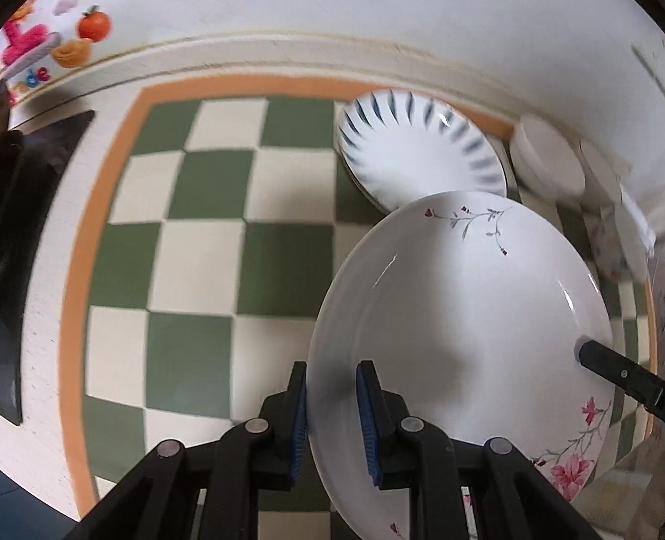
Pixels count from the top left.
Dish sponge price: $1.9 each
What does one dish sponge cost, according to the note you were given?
One dish sponge costs $1.9.
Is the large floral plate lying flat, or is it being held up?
It is being held up in your gripper.
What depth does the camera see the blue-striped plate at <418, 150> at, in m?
0.283 meters
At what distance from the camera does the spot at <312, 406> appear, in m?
0.099 meters
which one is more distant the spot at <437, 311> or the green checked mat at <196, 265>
the green checked mat at <196, 265>
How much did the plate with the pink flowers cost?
Can't tell from the photo.
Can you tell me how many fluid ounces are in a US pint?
16 fluid ounces.
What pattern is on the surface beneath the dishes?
Green and cream checks.
